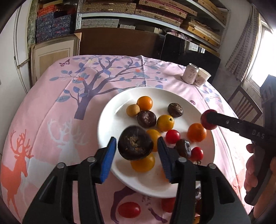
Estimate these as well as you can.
please estimate depth for the dark brown fruit at (135, 145)
I need it in inches. Leave out the unit. -> 4.2
Any idea how wide the dark brown fruit at (135, 145) is, in inches? Leave out the unit. -> 1.5
How far from the white plate at (110, 121) is the dark brown fruit at (135, 145), in inches? Leave out the unit. -> 4.2
